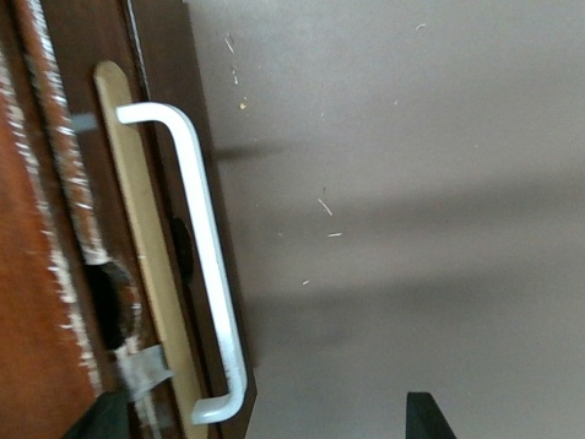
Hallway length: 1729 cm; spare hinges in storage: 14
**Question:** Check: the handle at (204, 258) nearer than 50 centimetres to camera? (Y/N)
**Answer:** Y.

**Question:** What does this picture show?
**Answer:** A pale metal handle is mounted on a tan strip on worn dark-brown wood, beside a plain grey surface with small bits of debris on it.

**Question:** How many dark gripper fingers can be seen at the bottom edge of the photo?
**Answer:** Two

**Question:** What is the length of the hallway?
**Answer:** The hallway is 1729 cm long.

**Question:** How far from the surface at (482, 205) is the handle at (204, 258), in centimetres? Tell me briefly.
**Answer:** Between the handle at (204, 258) and the surface at (482, 205), the distance is 23.2 centimetres.

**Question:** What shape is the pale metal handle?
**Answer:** A long bar with bent ends

